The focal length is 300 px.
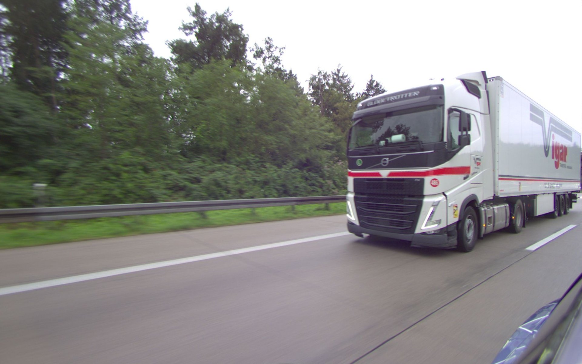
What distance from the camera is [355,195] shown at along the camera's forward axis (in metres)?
7.42

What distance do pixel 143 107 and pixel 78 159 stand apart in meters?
4.23

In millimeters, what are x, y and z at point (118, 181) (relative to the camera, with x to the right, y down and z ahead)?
(-6359, 115, 11365)

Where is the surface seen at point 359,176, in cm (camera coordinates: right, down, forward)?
(176, -5, 734)

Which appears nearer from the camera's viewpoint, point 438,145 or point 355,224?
point 438,145

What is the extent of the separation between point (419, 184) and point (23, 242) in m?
8.43

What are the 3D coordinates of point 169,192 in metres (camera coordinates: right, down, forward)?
(-5.21, 0.60, 13.33)

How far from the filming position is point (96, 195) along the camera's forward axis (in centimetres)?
1094

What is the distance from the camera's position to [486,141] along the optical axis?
7.04 m

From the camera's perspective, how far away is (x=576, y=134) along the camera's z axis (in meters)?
14.2

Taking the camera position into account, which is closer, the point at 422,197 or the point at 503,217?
the point at 422,197

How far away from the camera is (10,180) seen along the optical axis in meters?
10.4

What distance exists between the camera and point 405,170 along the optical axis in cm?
636

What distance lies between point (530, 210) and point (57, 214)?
47.0 ft

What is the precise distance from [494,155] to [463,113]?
205 centimetres

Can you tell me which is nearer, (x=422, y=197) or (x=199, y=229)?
(x=422, y=197)

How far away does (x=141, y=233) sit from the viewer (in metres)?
7.90

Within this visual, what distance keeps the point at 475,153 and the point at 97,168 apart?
12.4 metres

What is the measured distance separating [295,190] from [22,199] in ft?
37.8

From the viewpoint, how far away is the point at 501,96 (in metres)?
7.48

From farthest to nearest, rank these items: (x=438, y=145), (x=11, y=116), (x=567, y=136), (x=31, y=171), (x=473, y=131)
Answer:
1. (x=567, y=136)
2. (x=31, y=171)
3. (x=11, y=116)
4. (x=473, y=131)
5. (x=438, y=145)

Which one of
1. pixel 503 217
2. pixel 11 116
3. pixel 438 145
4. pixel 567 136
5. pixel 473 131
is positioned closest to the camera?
pixel 438 145

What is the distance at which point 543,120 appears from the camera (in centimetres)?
1011
